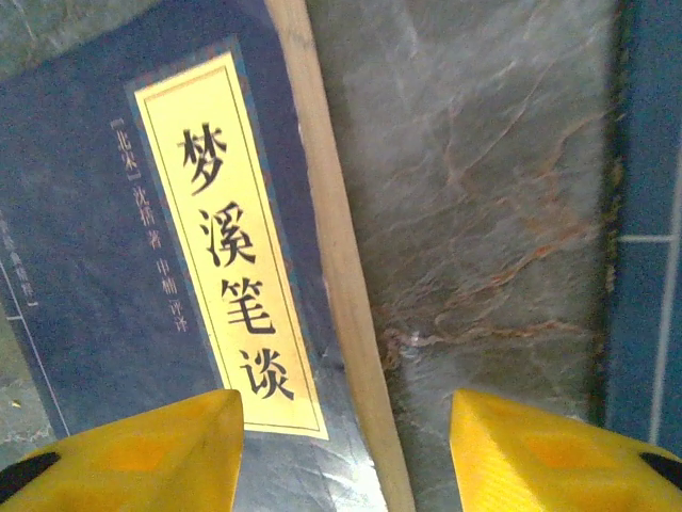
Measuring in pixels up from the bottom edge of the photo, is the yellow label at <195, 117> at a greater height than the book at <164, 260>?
Yes
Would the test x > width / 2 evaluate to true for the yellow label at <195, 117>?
No
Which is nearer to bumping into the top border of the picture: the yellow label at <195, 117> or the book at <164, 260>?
The yellow label
